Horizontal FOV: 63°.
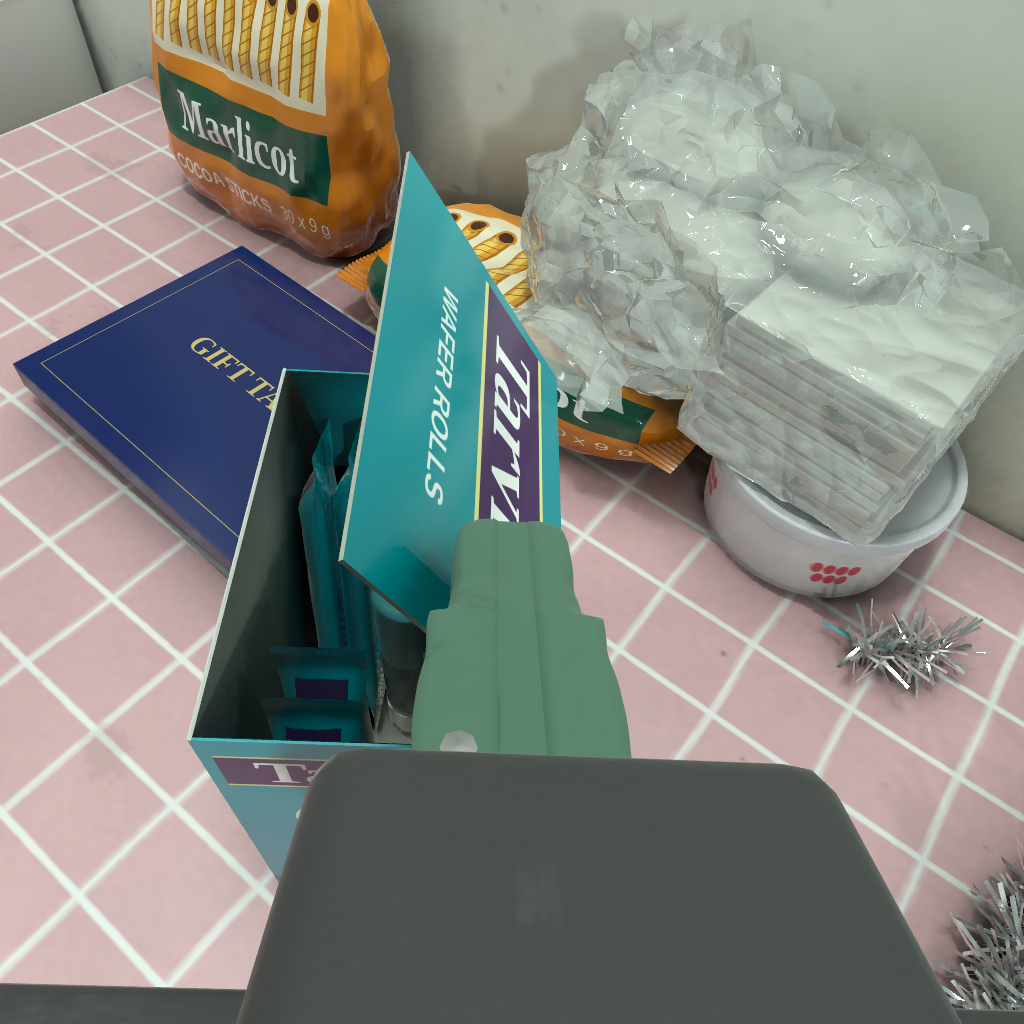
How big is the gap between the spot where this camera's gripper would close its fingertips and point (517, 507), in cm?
4.6

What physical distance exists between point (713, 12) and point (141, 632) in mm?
385

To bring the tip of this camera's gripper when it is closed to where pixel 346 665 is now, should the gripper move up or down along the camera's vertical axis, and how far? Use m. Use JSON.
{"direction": "down", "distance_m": 0.034}

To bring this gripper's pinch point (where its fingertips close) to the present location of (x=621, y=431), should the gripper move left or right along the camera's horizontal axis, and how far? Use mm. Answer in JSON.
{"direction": "right", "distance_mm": 57}

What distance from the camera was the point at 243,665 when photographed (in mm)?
241

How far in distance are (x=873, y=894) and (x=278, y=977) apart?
0.093ft

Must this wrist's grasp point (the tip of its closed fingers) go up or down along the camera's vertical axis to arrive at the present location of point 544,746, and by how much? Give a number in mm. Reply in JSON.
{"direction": "down", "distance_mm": 19}

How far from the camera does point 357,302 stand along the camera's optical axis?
0.533 metres

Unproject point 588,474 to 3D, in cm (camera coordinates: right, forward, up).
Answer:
(4.2, 45.6, 2.1)

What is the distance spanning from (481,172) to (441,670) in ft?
1.565

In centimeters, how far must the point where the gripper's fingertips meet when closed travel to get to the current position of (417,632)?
12.7

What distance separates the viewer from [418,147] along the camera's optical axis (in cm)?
54.9

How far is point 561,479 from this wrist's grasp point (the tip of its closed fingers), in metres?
0.287

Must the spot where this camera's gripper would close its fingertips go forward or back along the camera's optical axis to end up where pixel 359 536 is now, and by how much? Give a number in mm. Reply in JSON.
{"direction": "back", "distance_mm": 25}

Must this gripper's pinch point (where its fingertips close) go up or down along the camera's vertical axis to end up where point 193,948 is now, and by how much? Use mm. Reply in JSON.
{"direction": "down", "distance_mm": 151}

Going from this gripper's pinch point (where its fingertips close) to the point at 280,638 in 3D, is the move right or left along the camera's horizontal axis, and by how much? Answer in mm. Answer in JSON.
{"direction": "left", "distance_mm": 79}

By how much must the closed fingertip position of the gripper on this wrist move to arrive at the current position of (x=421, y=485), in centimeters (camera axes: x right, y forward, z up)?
(-1.8, 0.1, 1.5)

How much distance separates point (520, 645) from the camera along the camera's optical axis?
0.122 meters

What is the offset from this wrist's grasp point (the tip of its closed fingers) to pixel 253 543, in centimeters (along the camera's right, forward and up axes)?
(-7.6, 7.7, 0.0)

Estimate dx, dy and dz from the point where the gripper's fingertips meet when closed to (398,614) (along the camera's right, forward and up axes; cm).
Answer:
(-3.8, 11.2, -2.5)
